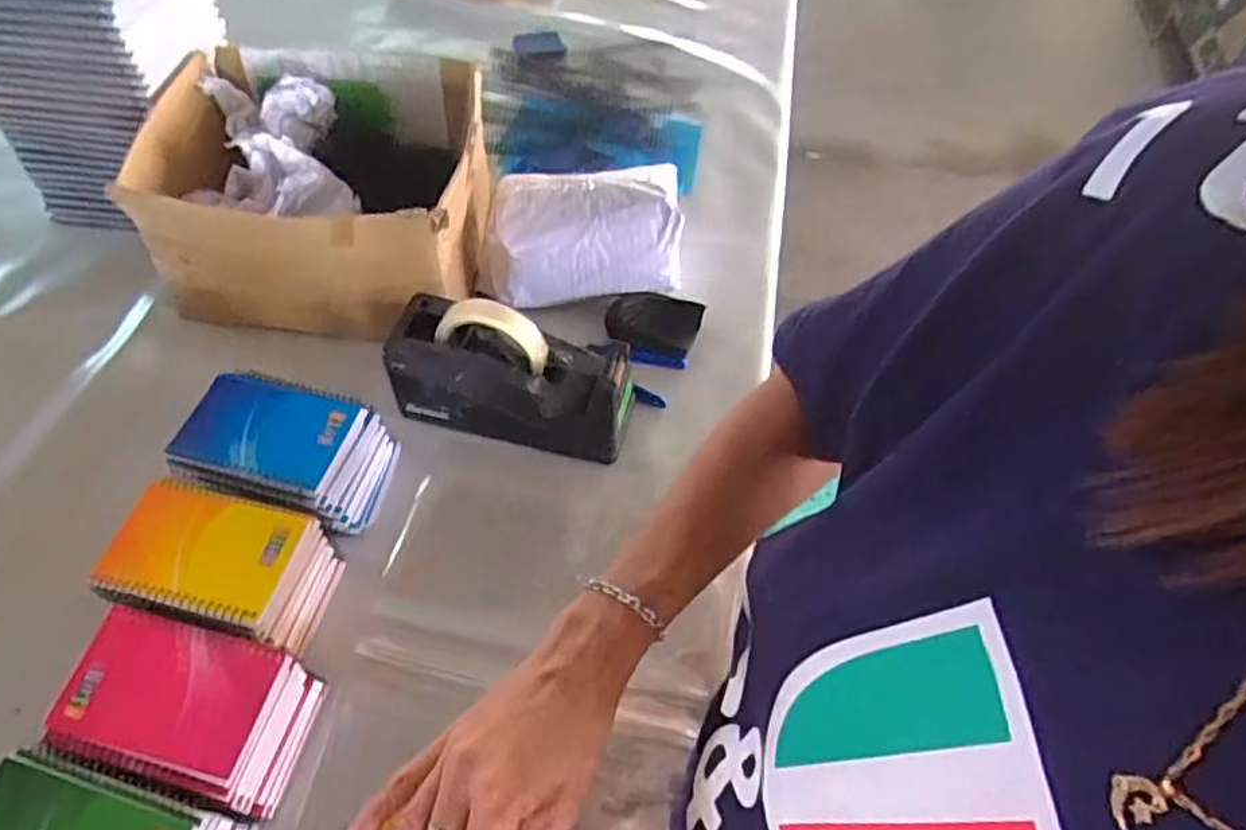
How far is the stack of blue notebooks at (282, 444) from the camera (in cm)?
63.7
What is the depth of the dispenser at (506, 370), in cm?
66.5
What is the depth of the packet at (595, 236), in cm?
76.6
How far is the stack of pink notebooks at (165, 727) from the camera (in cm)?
52.2
